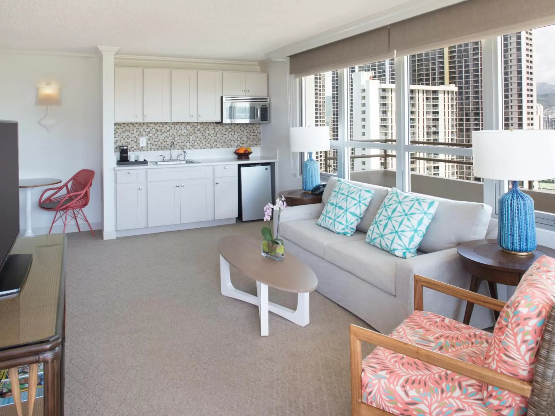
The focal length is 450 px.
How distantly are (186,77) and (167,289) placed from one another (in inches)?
136

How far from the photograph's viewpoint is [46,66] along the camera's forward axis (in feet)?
19.0

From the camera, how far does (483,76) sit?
342 centimetres

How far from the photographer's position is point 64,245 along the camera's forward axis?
2.60 m

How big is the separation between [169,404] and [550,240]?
8.36 ft

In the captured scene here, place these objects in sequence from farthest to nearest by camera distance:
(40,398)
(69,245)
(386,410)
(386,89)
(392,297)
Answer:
(69,245) → (386,89) → (392,297) → (40,398) → (386,410)

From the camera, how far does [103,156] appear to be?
562cm

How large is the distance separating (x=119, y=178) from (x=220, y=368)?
12.3ft

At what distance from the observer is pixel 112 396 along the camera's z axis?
2329mm

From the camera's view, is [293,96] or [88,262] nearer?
[88,262]

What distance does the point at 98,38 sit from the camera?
4.89 metres

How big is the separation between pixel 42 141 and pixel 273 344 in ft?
15.2

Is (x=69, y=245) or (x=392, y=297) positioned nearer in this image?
(x=392, y=297)

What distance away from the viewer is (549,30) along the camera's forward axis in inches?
118

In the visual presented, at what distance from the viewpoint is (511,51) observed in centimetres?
323

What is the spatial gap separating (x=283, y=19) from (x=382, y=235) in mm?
2272

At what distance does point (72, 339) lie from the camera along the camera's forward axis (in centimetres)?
295

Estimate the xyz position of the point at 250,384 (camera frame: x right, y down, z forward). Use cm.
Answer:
(-15, 96, 242)

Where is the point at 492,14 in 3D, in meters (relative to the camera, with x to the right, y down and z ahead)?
(1.52, -1.37, 3.17)

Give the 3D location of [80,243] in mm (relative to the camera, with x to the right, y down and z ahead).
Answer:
(-2442, 434, 5516)

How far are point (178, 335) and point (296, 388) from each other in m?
1.00

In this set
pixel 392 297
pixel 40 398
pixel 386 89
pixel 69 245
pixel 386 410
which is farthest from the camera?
pixel 69 245

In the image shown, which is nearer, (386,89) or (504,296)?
(504,296)
